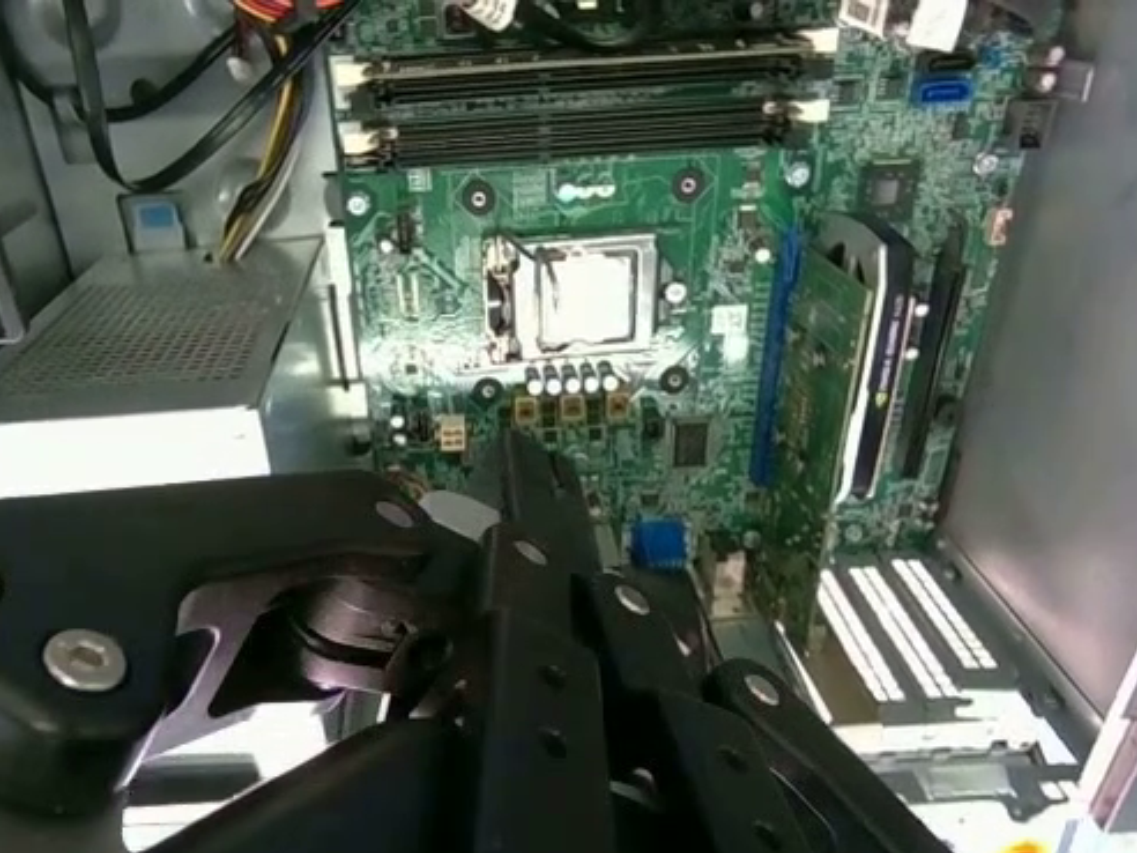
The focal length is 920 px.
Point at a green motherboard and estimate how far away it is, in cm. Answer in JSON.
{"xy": [648, 310], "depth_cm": 34.7}
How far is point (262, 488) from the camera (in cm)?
10.8
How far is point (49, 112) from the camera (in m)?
0.319
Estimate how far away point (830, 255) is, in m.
0.308
